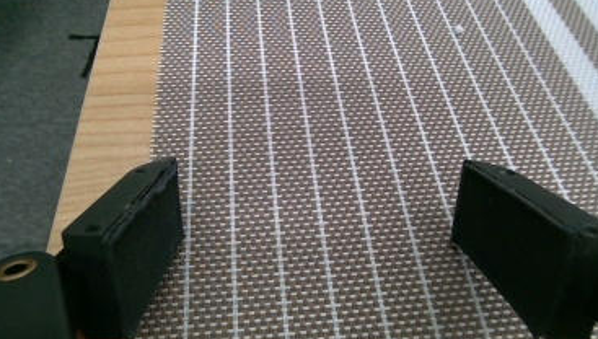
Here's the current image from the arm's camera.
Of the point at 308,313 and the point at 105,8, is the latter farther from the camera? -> yes
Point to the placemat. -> 333,127
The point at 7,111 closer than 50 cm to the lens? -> no
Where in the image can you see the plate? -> no plate in this image
